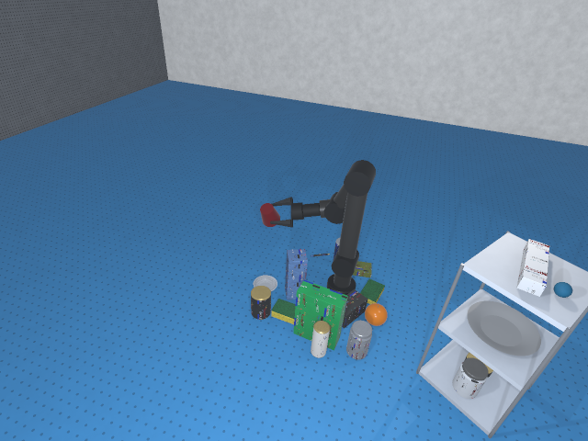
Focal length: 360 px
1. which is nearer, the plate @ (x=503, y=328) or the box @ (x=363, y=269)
the plate
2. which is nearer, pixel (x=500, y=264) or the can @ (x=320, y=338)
pixel (x=500, y=264)
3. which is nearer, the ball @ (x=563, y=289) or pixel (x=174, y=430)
the ball @ (x=563, y=289)
